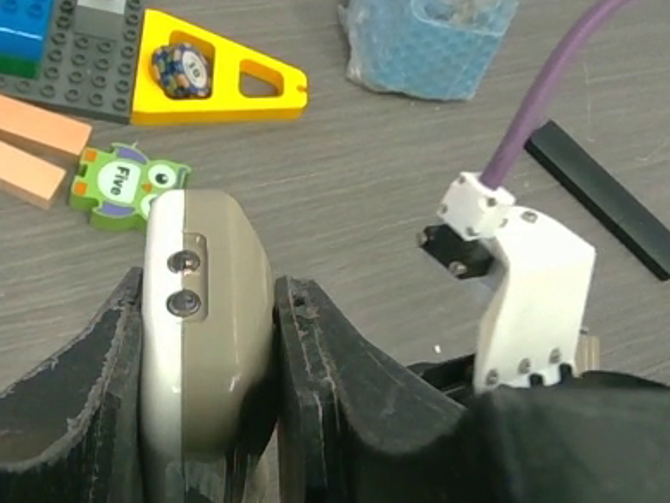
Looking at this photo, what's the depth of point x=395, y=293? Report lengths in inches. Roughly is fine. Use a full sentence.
In this image, the depth of point x=395, y=293 is roughly 20 in.

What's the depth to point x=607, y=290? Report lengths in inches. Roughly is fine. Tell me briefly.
In camera coordinates, point x=607, y=290 has a depth of 23 in.

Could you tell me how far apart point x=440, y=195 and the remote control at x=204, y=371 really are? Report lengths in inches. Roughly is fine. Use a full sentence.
Measured in 3D, the distance from point x=440, y=195 to the remote control at x=204, y=371 is 18 in.

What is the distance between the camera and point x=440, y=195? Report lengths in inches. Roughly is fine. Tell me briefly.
The photo places point x=440, y=195 at a depth of 22 in.

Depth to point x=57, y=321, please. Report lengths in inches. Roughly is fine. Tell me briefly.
Along the camera's viewing axis, point x=57, y=321 is 16 in out.

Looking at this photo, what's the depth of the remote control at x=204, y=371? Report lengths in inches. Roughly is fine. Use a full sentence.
The distance between the lens and the remote control at x=204, y=371 is 4 in.

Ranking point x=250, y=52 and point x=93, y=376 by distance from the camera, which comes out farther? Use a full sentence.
Seen from the camera, of point x=250, y=52 and point x=93, y=376 the further one is point x=250, y=52.

